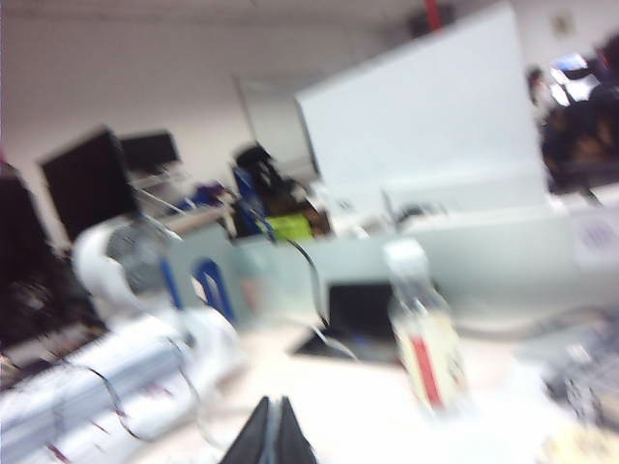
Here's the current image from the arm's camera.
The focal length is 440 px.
(1) Estimate the distance between the camera and the surface at (x=9, y=373). Round it. Tell me briefly.
Solution: Close to 36 in.
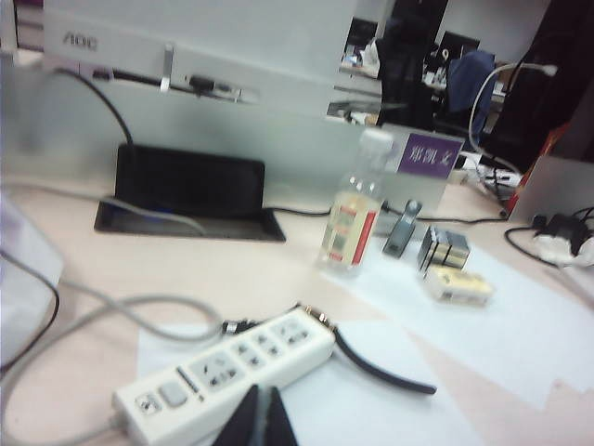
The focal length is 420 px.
(2) Estimate the distance between the camera and the surface at (x=393, y=145). Round it. Tell me briefly.
Solution: Close to 31 in.
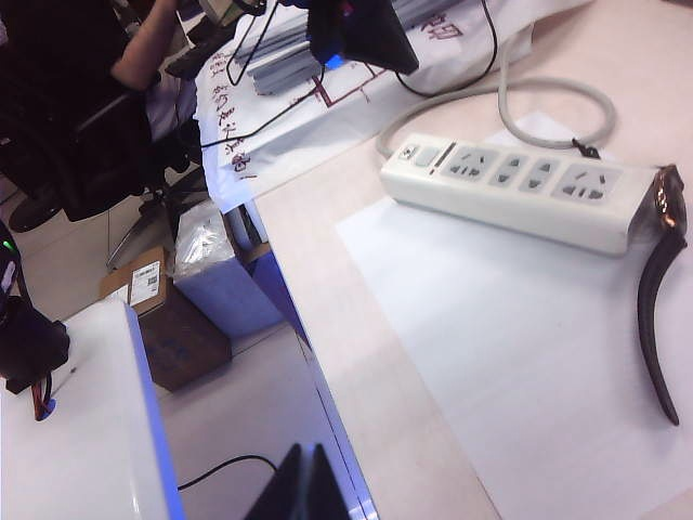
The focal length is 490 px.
(3) Estimate the distance between the camera and the surface at (x=465, y=46). Round it. Tell me briefly.
Solution: Close to 20 in.
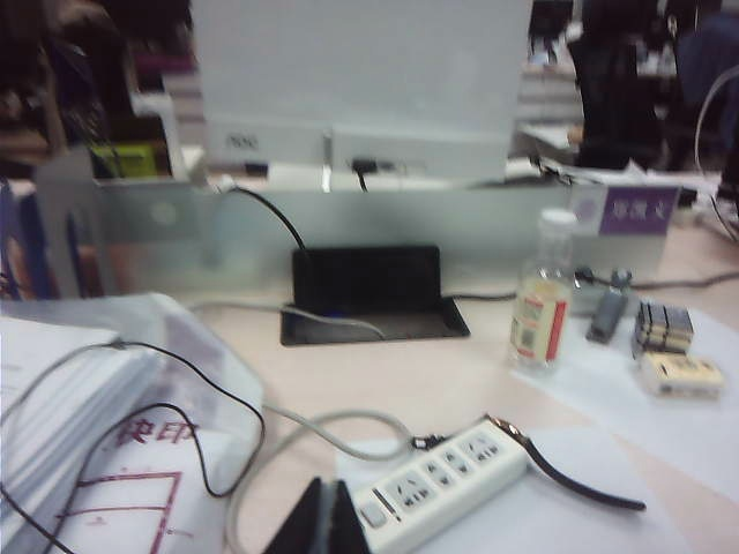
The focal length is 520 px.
(4) Estimate the distance between the camera and the surface at (x=60, y=519). Round it. Tell me briefly.
Solution: Close to 17 in.
